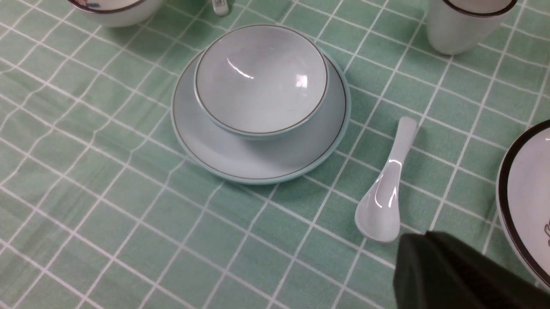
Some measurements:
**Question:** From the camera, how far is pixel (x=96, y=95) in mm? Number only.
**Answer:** 427

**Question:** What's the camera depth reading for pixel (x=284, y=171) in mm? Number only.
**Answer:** 365

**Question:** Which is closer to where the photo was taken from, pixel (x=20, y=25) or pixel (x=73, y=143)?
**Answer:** pixel (x=73, y=143)

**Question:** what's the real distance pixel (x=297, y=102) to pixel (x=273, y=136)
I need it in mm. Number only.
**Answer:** 44

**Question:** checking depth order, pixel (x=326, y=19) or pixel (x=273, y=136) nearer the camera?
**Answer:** pixel (x=273, y=136)

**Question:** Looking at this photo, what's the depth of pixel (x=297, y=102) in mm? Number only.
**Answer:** 363

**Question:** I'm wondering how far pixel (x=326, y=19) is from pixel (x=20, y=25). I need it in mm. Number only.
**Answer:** 370

